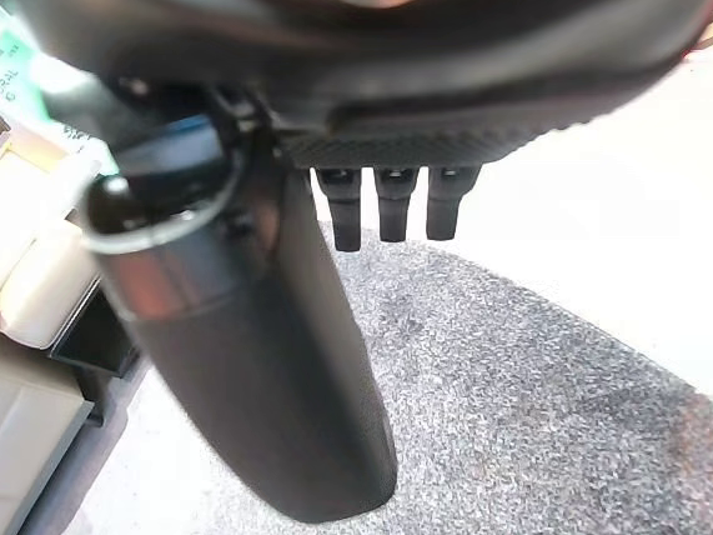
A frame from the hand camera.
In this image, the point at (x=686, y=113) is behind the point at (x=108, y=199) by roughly 34.0 centimeters.
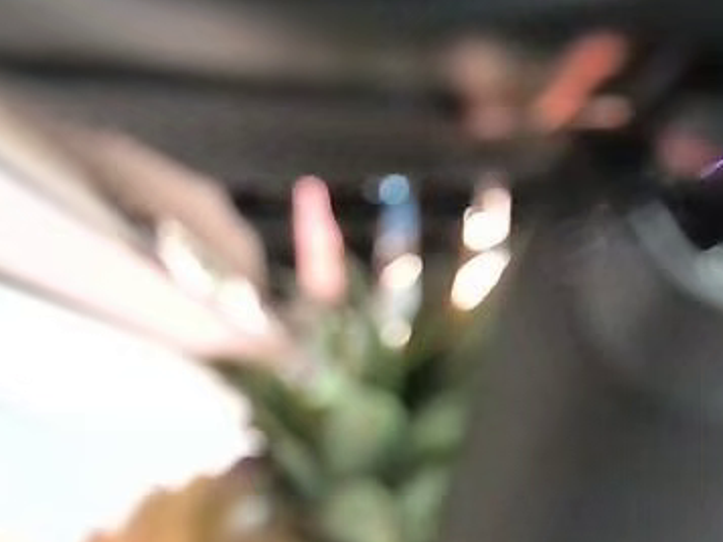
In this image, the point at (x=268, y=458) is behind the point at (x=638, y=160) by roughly 8.7 centimeters.
